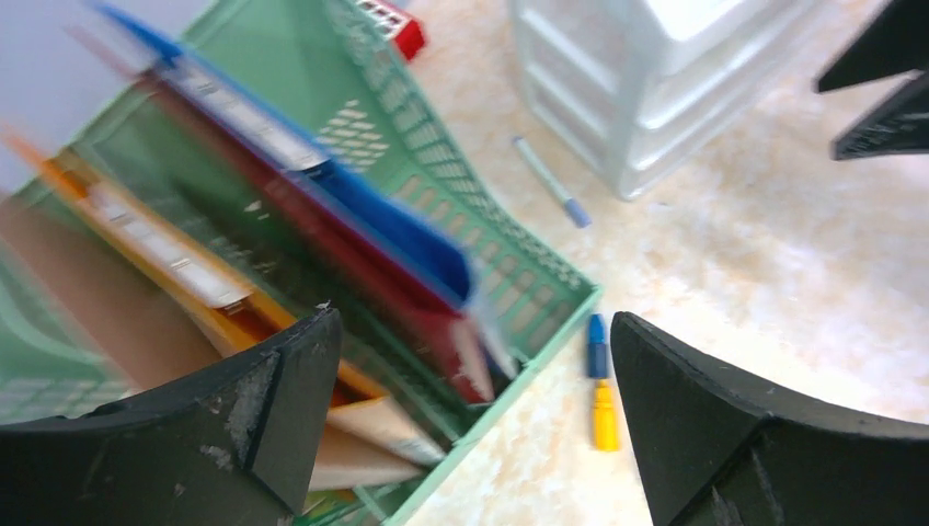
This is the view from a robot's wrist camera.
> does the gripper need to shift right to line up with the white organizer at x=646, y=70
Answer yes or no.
yes
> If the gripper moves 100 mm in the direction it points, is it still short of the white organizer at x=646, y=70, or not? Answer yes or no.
yes
